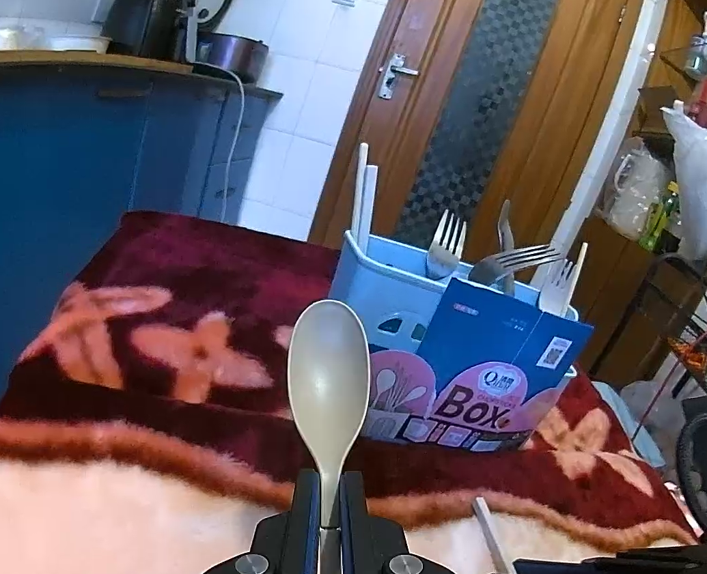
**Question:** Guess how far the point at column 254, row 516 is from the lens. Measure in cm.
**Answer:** 17.7 cm.

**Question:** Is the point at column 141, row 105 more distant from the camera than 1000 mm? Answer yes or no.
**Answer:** No.

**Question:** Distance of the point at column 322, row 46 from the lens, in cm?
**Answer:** 137.7 cm.

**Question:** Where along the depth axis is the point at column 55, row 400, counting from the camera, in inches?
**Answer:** 7.6 in.

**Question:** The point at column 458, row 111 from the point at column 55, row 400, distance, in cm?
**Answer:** 148.8 cm.

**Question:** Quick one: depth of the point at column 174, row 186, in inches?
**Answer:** 40.2 in.

